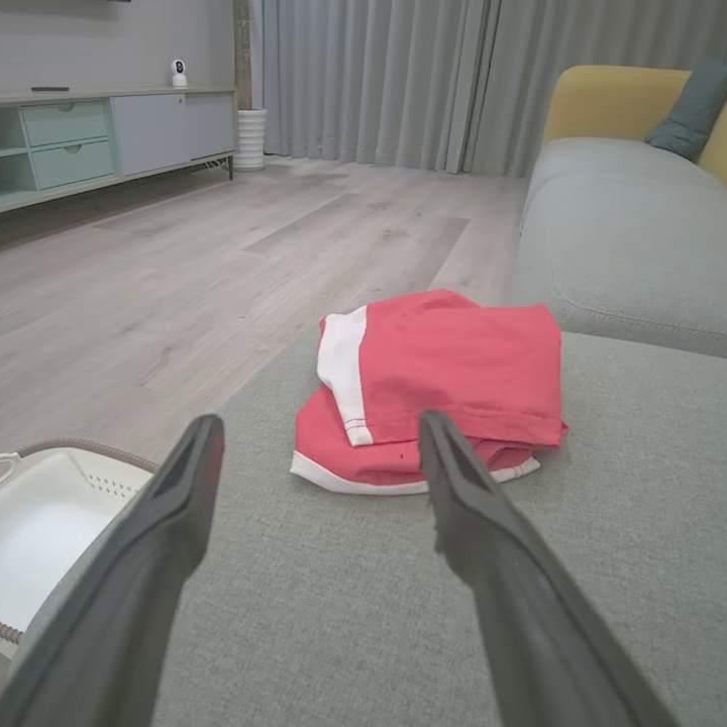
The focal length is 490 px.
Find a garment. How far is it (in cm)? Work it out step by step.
Position in the image: (427, 351)
Edge pixels: (312, 396), (558, 386)
Size in the image = sqrt((558 - 312)^2 + (396 - 386)^2) = 246 px
Actual size: about 15.7 cm
Depth = focal length * actual size / size in the image = 490 * 15.7 / 246 = 31.3 cm
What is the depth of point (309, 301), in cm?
149.0
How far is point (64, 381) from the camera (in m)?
1.092
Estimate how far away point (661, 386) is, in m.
0.390
